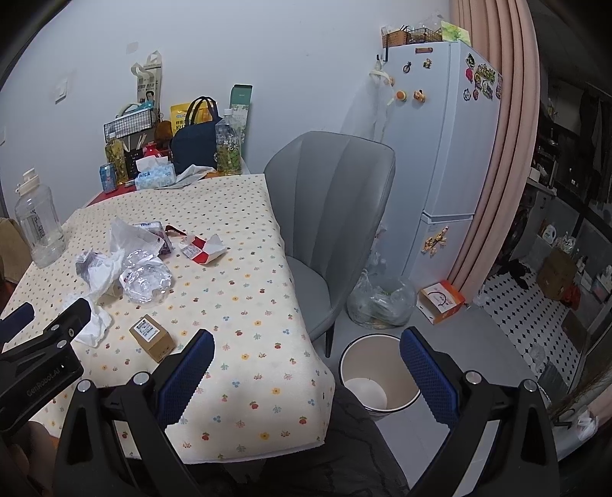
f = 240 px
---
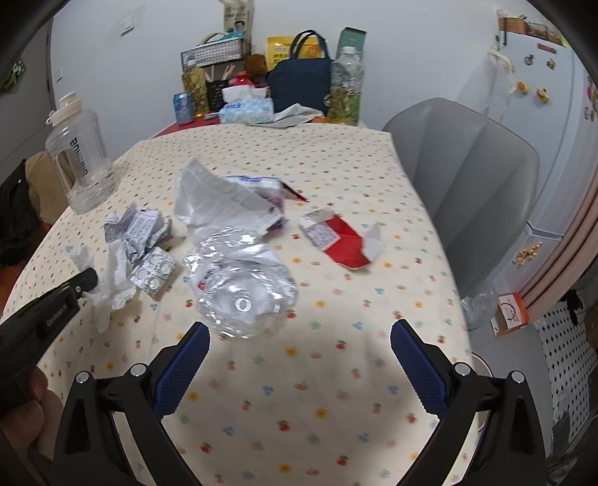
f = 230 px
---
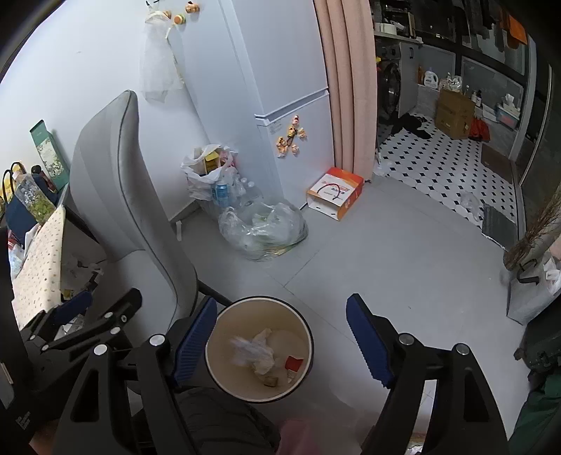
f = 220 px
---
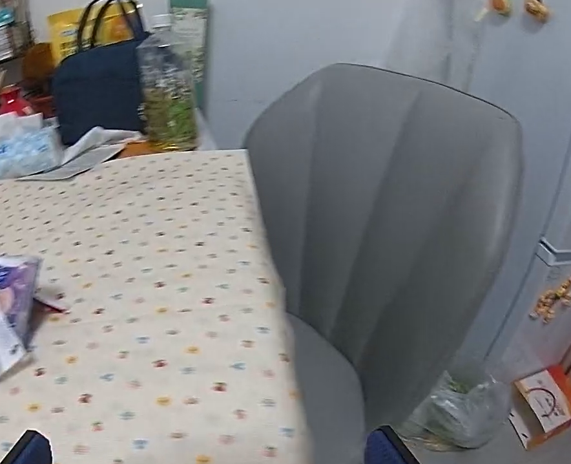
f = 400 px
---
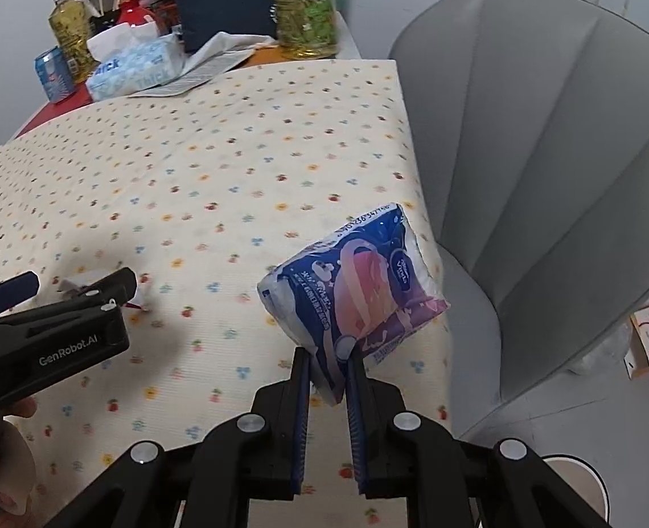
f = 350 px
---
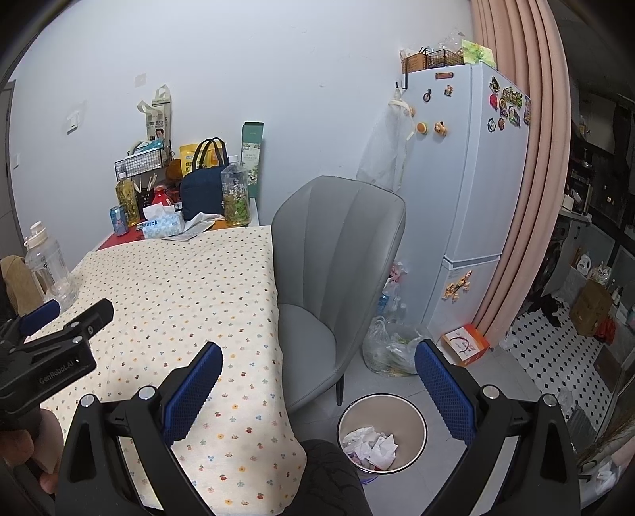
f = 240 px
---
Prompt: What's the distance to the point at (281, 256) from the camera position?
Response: 840 millimetres

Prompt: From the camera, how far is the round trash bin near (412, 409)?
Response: 564 millimetres

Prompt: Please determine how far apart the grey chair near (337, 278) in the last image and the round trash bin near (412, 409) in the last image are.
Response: 449 millimetres

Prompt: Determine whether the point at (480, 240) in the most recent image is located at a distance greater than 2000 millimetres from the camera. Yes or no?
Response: No

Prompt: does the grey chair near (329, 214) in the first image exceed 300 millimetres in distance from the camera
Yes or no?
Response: Yes

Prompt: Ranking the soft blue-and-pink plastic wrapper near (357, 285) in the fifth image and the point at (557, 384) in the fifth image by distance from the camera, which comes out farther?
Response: The point at (557, 384) in the fifth image

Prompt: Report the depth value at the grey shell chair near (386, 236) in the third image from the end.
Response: 585 millimetres

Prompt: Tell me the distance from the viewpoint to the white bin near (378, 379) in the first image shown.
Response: 711 millimetres

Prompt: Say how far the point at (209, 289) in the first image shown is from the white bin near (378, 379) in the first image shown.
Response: 671 millimetres

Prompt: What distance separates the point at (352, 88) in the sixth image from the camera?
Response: 936 millimetres

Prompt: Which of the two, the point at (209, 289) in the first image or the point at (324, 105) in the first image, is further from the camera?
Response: The point at (324, 105) in the first image

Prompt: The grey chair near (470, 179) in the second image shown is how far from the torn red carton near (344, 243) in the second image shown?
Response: 468 millimetres

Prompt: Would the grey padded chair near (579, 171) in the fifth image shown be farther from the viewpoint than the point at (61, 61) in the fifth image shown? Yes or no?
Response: No

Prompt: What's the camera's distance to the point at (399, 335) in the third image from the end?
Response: 526 millimetres

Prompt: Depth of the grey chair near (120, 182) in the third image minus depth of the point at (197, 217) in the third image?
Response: -1024 millimetres

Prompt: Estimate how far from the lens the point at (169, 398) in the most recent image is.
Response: 64 millimetres

